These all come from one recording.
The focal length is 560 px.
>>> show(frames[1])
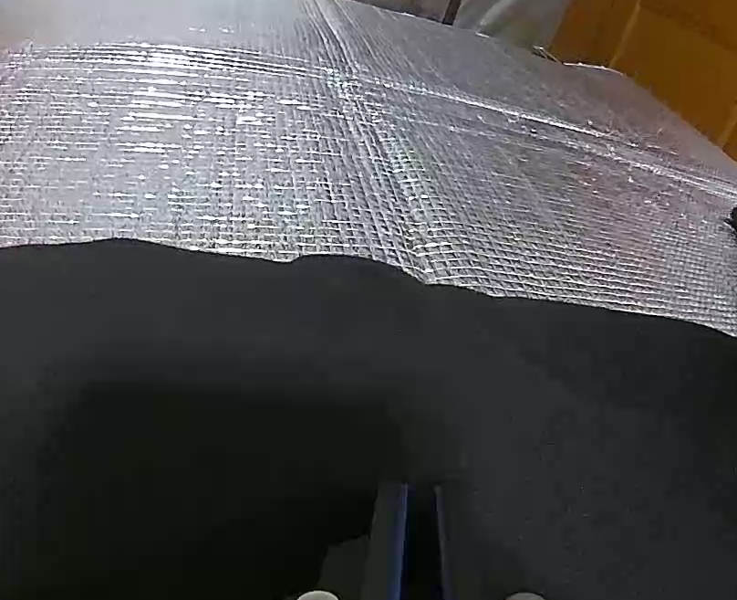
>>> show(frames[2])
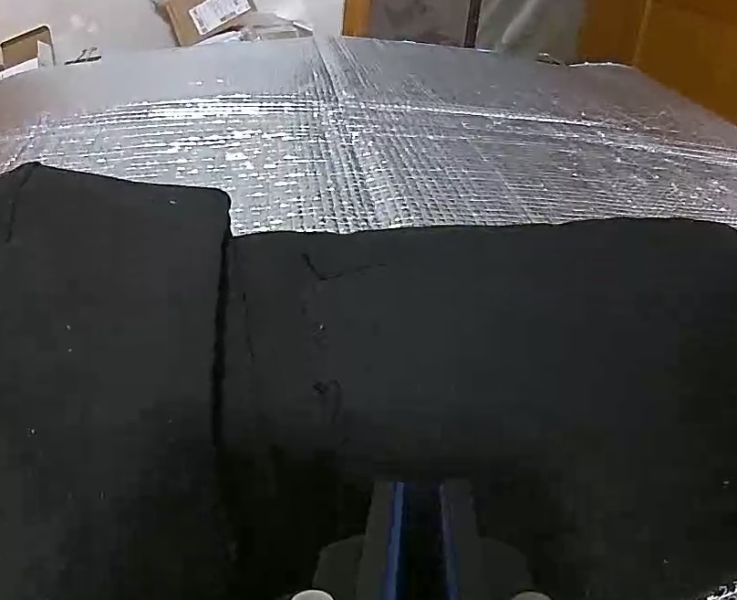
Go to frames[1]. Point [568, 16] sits 163.5 centimeters from the camera.
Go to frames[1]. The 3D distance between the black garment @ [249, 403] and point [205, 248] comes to 7.1 centimeters.
